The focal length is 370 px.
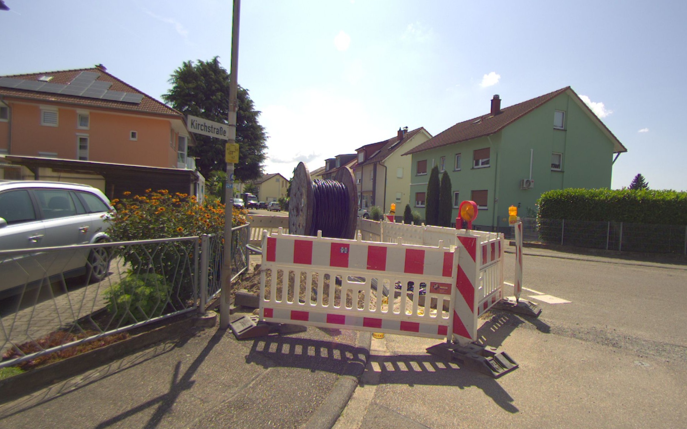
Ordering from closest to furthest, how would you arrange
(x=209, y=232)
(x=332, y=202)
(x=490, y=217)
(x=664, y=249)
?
(x=209, y=232) < (x=332, y=202) < (x=664, y=249) < (x=490, y=217)

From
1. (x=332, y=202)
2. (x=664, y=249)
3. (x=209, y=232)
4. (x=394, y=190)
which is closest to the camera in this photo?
(x=209, y=232)

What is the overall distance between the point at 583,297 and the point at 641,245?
1089cm

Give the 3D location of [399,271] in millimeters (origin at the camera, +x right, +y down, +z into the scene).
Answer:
(610, 593, 4033)

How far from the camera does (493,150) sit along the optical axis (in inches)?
931

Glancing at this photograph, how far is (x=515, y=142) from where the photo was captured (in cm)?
2381

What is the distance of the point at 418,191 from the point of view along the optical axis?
33.1 m

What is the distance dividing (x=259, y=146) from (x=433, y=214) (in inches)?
1292

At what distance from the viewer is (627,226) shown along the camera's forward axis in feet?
46.5

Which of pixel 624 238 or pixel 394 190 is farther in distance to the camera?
pixel 394 190

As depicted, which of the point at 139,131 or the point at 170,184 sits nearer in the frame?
the point at 170,184

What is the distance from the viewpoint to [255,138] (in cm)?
4918

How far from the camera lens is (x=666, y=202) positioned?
45.4 feet

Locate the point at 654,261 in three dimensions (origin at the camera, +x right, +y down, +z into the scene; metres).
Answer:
(10.35, 1.51, 12.09)

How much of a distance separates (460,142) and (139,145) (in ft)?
74.6

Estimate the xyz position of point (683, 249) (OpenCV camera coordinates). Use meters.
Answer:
(12.87, 1.27, 13.70)

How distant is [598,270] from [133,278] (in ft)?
31.8

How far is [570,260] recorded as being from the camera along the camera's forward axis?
35.8 feet

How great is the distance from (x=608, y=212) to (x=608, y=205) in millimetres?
282

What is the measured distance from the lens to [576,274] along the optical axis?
321 inches

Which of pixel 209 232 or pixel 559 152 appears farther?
pixel 559 152

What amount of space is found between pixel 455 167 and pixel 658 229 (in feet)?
49.0

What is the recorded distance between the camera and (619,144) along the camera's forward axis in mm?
26404
